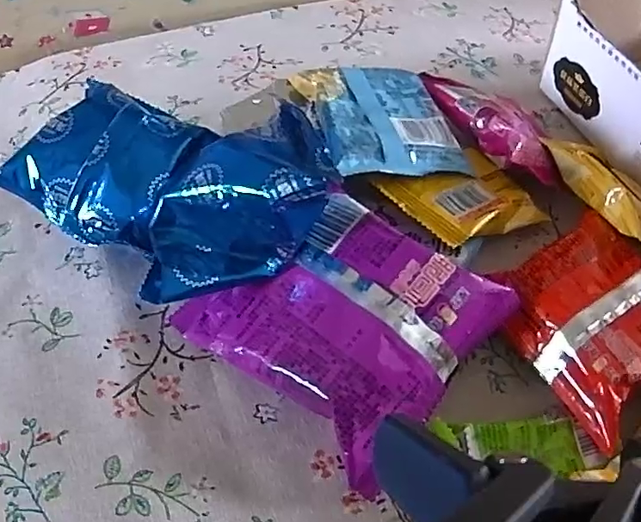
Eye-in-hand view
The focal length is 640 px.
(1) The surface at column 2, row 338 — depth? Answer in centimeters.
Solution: 25.9
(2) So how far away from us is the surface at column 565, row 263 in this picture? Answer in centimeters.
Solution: 26.1
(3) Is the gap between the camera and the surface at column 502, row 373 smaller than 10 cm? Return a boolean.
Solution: False
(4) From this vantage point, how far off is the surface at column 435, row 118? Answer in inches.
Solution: 11.9
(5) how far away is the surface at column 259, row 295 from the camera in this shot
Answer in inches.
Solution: 9.7
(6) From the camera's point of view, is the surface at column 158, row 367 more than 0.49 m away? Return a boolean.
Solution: False
